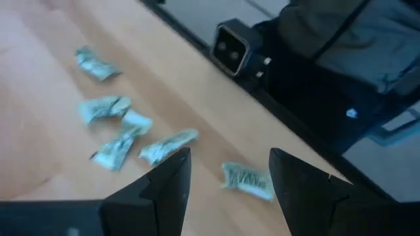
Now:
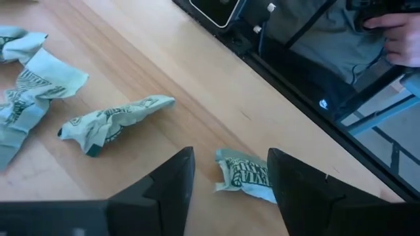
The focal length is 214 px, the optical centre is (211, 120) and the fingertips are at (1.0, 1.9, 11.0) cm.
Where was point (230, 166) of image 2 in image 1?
[231, 173]
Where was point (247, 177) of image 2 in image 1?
[240, 180]
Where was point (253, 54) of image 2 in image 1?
[260, 89]
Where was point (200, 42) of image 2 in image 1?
[221, 84]
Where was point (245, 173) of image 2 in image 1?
[239, 177]
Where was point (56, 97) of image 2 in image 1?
[138, 134]
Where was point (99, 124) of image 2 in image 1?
[158, 149]
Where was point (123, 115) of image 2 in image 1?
[171, 143]
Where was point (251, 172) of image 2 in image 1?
[243, 177]
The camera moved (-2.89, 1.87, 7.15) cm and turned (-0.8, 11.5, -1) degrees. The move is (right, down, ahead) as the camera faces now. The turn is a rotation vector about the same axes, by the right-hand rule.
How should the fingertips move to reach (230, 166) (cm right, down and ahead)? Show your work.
In image 1: (231, 173)
Lens distortion: small
Without the rotation = (231, 173) rotated by (0.8, -11.5, 1) degrees = (187, 170)
Parallax in x = 187 - 230 = -43 px
Pixels from centre = 187 - 211 = -24 px
Depth = (focal length · move right - pixels from centre · move ahead) / parallax = (214 · (-2.89) - (-24) · 7.15) / (-43) = (-618.46 - (-171.6)) / (-43) = -446.86 / (-43) = 10.4 cm
Right of the camera = (x - centre x) · depth / focal length = (230 - 211) · 10.4 / 214 = 0.9 cm
Down from the camera = (y - centre y) · depth / focal length = (166 - 120) · 10.4 / 214 = 2.2 cm
From the fingertips = (right, down, depth) - fingertips = (0.9, 2.2, 10.4) - (1.0, 1.9, 11.0) = (-0.1, 0.3, -0.6) cm
Would the fingertips close on that exact spot? yes
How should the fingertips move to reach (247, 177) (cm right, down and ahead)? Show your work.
In image 1: (240, 180)
Lens distortion: small
Without the rotation = (240, 180) rotated by (0.8, -11.5, 1) degrees = (196, 177)
Parallax in x = 196 - 247 = -51 px
Pixels from centre = 196 - 211 = -15 px
Depth = (focal length · move right - pixels from centre · move ahead) / parallax = (214 · (-2.89) - (-15) · 7.15) / (-51) = (-618.46 - (-107.25)) / (-51) = -511.21 / (-51) = 10.0 cm
Right of the camera = (x - centre x) · depth / focal length = (247 - 211) · 10.0 / 214 = 1.7 cm
Down from the camera = (y - centre y) · depth / focal length = (177 - 120) · 10.0 / 214 = 2.7 cm
From the fingertips = (right, down, depth) - fingertips = (1.7, 2.7, 10.0) - (1.0, 1.9, 11.0) = (0.7, 0.8, -1.0) cm
Would the fingertips close on that exact spot? yes
